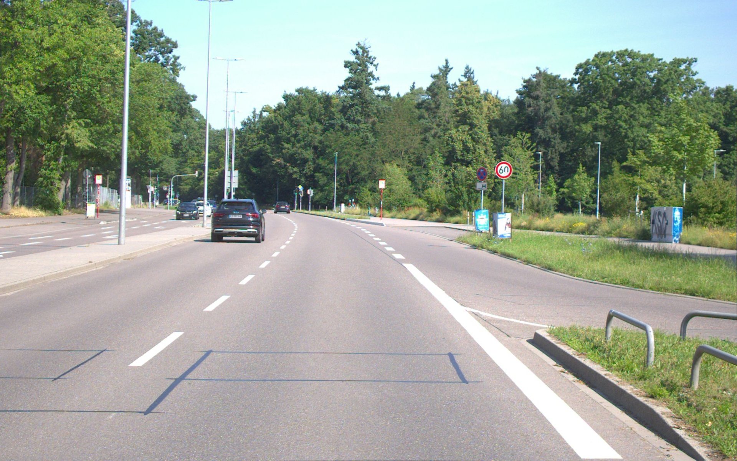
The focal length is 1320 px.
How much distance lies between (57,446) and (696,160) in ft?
165

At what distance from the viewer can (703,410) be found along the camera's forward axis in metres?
9.28

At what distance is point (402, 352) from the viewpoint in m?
13.4

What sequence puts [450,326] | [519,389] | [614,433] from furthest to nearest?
[450,326]
[519,389]
[614,433]

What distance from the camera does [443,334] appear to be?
15.3 meters

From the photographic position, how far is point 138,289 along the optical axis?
21.8 meters

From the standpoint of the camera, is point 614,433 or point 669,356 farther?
point 669,356

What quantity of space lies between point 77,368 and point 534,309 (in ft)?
29.2

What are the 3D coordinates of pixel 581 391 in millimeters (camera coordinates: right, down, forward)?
(1785, 1360, 10905)

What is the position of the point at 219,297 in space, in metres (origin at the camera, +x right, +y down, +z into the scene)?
(-2.25, 1.09, 20.18)

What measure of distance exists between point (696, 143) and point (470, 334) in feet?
141

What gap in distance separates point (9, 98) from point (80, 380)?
66751 mm

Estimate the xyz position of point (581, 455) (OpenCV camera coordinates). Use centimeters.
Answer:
(134, 142, 819)

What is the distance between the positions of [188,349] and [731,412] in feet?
20.7

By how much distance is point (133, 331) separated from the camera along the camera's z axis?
49.8 ft

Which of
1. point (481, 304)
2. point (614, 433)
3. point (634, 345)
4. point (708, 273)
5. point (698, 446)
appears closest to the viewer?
point (698, 446)

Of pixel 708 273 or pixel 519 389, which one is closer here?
pixel 519 389

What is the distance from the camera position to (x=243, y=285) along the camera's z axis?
2320 cm

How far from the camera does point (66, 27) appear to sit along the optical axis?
75.5 meters

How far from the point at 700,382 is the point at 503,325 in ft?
20.3

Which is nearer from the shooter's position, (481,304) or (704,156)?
(481,304)

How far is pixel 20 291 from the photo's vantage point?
21.1 metres

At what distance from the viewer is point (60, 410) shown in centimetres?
955
